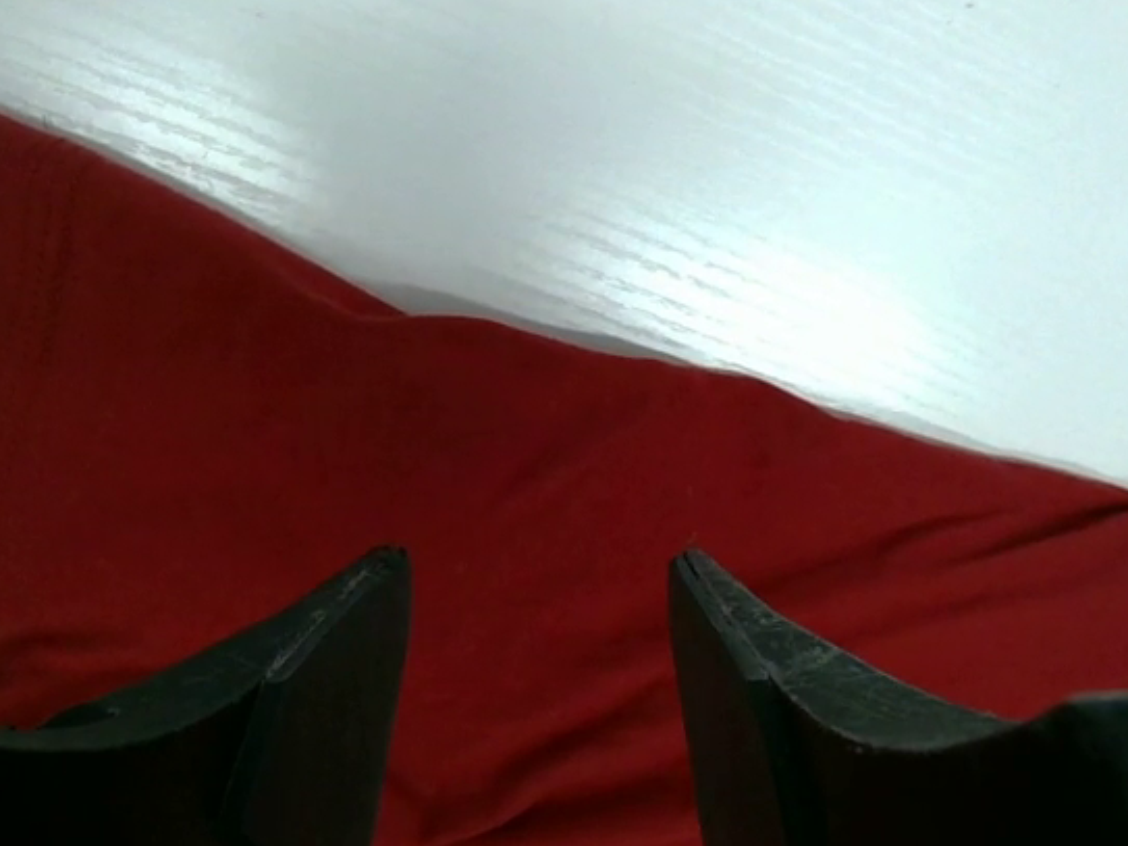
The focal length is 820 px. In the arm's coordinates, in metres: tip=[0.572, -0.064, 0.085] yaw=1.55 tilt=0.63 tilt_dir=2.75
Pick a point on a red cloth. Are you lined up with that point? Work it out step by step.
Red cloth: pixel (165, 423)
Going straight down, the gripper lands at: (489, 465)
Gap right in the image ≈ -0.071 m
Gap up in the image ≈ 0.016 m
Image right, in the arm's axes = (cos(yaw), sin(yaw)) = (cos(1.55), sin(1.55)) = (0.021, 1.000)
Image up, in the arm's axes = (-sin(yaw), cos(yaw)) = (-1.000, 0.021)
Move = gap right * image right + gap up * image up = -0.071 * (0.021, 1.000) + 0.016 * (-1.000, 0.021) = (-0.017, -0.071) m
Target = tip + move = (0.572, -0.064) + (-0.017, -0.071) = (0.555, -0.135) m
Length of the move = sqrt((-0.017)^2 + (-0.071)^2) = 0.073 m
Lined up (within 0.02 m)? 0.073 >= 0.02, so no
